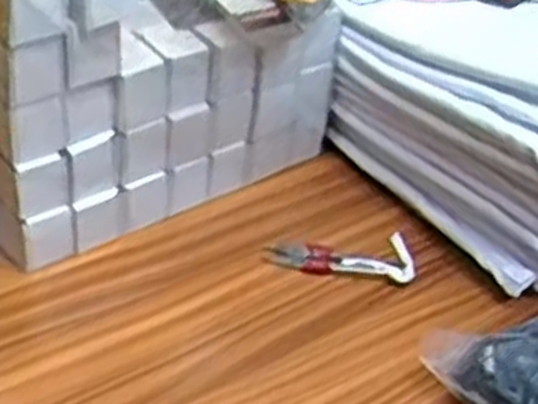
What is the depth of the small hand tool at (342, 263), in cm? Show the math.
Edge pixels: (271, 262), (408, 247)
Real span parallel to the image plane ≈ 10.1 cm
Span in the image = √((408 − 271)² + (262 − 247)²) = 138 px
Focal length ≈ 1020 px
Depth = focal length × real span / span in the image = 1020 × 10.1 / 138 = 74.7 cm
